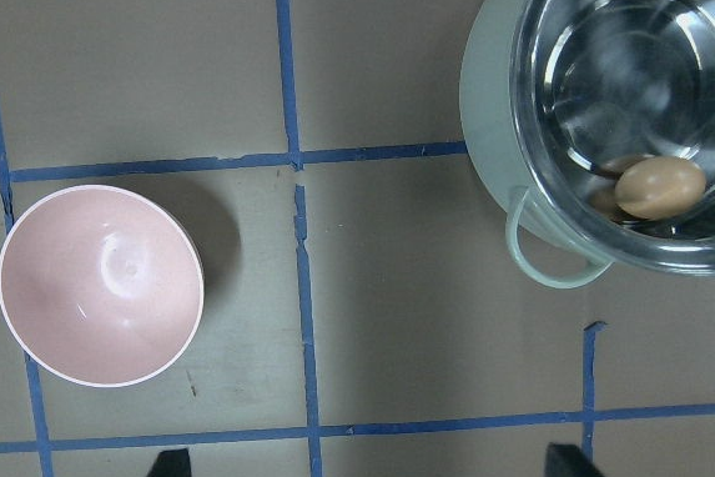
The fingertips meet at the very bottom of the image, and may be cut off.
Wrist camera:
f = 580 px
finger alignment to the egg seen at 658,189: right 19.5 cm and up 7.5 cm
fingertips to the pot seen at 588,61: 36.4 cm
the pink bowl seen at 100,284 lateral side vs the fingertips: left
the egg seen at 658,189 ahead of fingertips along the gripper's axis: 20.7 cm
